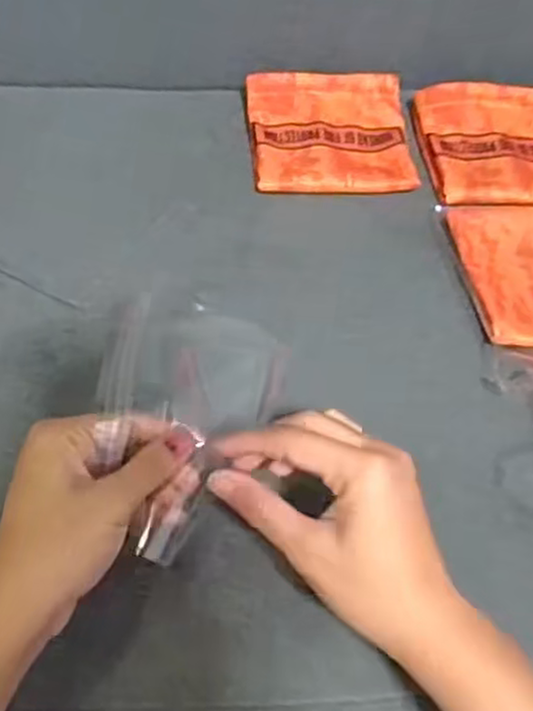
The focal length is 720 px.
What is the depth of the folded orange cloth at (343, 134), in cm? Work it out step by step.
Edges: (248, 133), (406, 133)
Actual span ≈ 12.5 cm
Apparent span = 406 - 248 = 158 px
Distance = focal length · actual span / apparent span = 720 · 12.5 / 158 = 57.0 cm
